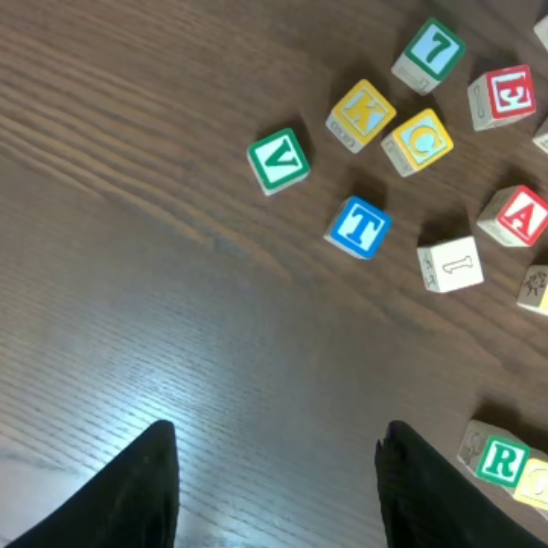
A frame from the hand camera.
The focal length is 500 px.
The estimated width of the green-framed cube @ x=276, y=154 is 3 centimetres.
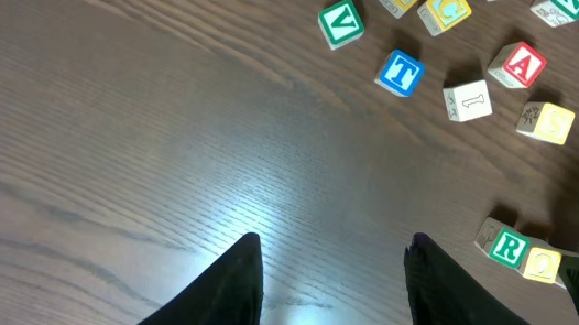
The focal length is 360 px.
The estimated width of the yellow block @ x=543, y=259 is 3 centimetres.
